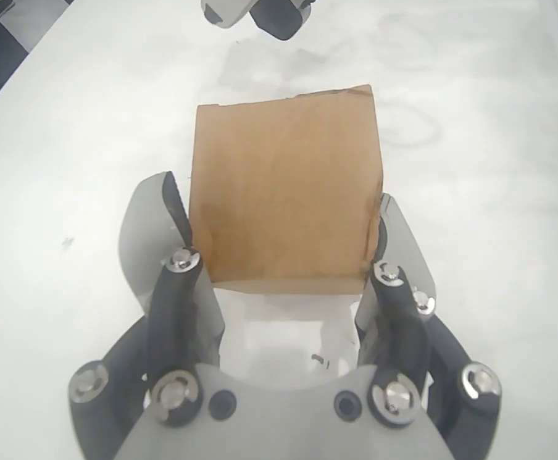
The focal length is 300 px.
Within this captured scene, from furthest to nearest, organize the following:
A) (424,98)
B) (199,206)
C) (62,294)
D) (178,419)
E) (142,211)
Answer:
(424,98) → (62,294) → (199,206) → (142,211) → (178,419)

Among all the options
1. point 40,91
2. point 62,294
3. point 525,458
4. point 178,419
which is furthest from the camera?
point 40,91

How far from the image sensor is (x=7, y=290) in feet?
0.747

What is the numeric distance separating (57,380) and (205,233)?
177 mm

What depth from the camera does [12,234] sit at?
0.244 metres

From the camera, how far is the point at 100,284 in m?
0.224

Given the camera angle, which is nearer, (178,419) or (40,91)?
(178,419)

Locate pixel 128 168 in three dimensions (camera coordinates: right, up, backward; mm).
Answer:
(-134, 54, -259)

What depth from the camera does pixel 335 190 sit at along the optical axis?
0.379 ft

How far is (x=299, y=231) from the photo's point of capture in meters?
0.112

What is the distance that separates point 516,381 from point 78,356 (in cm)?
28.2

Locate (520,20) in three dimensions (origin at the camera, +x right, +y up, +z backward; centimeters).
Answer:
(26.9, 23.2, -28.2)

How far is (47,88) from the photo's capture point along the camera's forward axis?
0.303 m

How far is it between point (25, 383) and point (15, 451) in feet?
0.133

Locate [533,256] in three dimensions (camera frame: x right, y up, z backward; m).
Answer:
(0.179, -0.020, -0.199)

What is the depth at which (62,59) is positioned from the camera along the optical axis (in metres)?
0.318

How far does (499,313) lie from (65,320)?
11.76 inches

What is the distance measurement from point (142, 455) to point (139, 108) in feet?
0.986

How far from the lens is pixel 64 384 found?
0.202m

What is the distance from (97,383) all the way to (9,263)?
23.9 cm

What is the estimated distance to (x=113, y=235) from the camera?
23.7cm

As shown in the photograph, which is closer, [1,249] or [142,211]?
[142,211]

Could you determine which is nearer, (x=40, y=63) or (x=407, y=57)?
(x=407, y=57)
